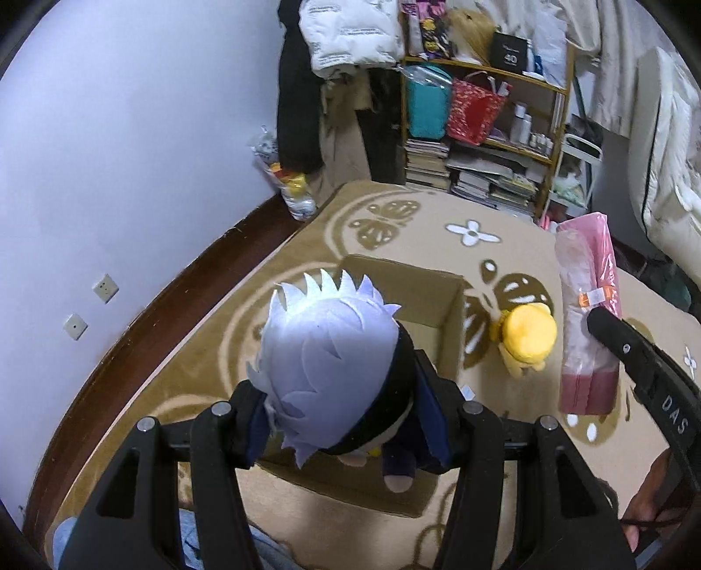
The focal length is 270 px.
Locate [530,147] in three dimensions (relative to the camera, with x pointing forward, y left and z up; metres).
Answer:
(0.863, -0.801, 0.605)

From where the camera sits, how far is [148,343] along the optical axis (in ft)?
3.000

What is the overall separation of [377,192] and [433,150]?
0.597 metres

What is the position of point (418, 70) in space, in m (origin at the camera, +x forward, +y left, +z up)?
(0.787, -0.281, 0.848)

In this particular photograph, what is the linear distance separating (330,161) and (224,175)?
48.3cm

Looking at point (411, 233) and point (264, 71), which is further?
point (264, 71)

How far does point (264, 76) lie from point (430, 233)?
3.590ft

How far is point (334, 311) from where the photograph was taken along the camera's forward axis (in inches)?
3.76

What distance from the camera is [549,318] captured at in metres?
0.285

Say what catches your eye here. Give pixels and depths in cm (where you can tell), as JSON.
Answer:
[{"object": "white-haired plush doll", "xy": [324, 351], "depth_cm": 8.7}, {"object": "open cardboard box", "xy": [451, 325]}]

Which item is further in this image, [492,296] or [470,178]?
[470,178]

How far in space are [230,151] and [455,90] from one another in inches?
38.03

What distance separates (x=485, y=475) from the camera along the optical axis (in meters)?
0.049

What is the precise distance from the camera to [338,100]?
91.4 cm

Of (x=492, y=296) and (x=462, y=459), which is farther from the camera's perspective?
(x=492, y=296)

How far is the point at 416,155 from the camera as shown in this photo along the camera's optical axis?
42.64 inches

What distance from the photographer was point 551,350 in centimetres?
31.6

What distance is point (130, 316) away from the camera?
861 mm
